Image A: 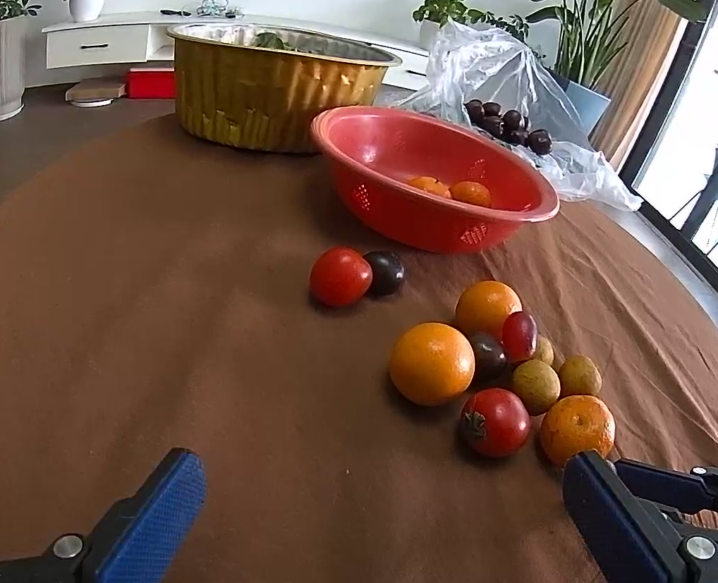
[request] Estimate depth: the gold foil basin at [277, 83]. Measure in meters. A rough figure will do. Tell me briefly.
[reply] 0.33m.
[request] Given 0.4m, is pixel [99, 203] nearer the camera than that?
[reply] Yep.
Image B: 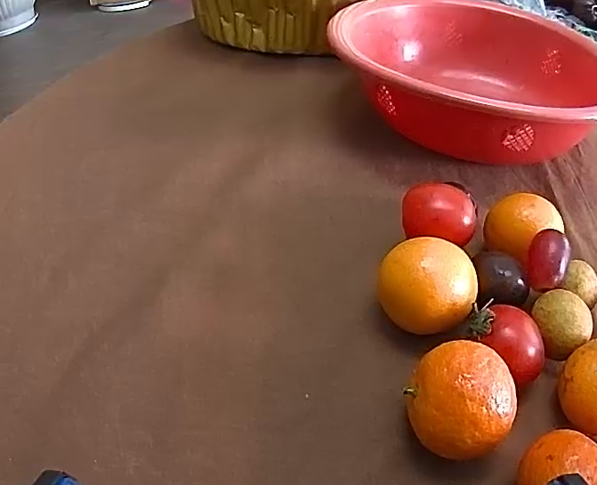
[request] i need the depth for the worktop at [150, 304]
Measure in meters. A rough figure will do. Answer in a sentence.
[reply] It's 0.23m away.
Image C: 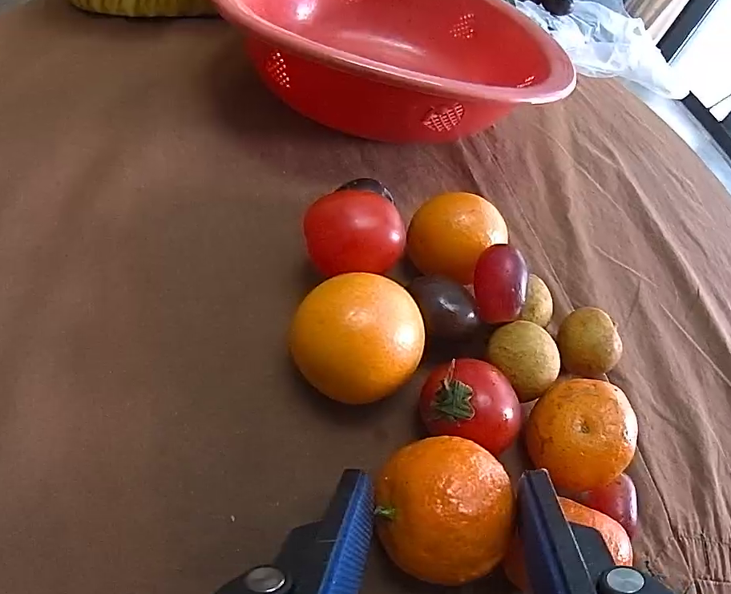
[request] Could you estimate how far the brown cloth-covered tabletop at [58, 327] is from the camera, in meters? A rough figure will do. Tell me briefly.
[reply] 0.14m from the camera.
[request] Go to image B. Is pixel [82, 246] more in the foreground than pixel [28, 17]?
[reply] Yep.
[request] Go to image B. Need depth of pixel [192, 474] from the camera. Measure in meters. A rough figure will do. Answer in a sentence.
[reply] Its depth is about 0.17m.
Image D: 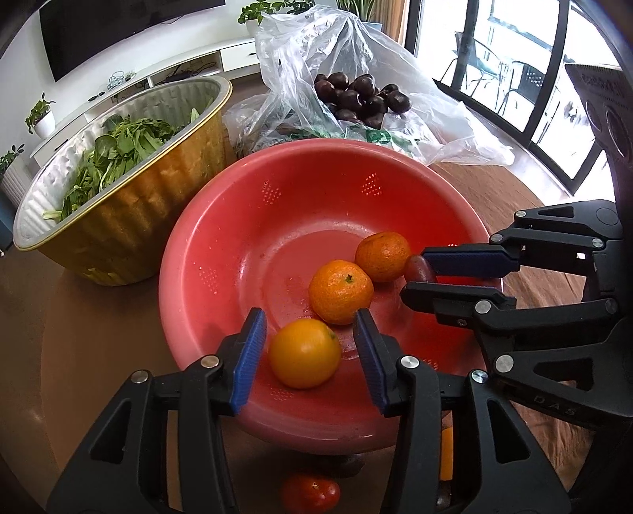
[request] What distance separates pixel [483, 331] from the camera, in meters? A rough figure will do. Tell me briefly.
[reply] About 0.08m from the camera.
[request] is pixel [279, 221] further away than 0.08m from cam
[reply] Yep.
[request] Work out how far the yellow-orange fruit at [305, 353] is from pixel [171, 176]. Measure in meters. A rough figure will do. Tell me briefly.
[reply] Close to 0.13m.
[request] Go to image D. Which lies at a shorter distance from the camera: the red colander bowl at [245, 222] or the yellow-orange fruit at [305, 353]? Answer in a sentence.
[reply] The yellow-orange fruit is nearer the lens.
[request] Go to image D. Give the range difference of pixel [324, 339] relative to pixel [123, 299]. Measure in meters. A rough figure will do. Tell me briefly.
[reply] About -0.05m.
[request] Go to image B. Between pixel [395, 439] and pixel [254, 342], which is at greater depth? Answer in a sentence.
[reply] Pixel [254, 342] is more distant.
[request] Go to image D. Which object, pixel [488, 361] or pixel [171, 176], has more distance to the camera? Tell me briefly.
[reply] Looks like pixel [171, 176].
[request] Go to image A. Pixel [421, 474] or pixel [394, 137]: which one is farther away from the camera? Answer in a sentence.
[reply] That would be pixel [394, 137].
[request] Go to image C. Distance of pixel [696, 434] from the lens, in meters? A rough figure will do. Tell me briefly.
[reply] Roughly 0.18m from the viewpoint.
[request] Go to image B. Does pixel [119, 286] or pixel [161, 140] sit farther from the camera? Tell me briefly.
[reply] Probably pixel [161, 140].
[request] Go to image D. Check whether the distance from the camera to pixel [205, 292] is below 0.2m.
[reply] Yep.
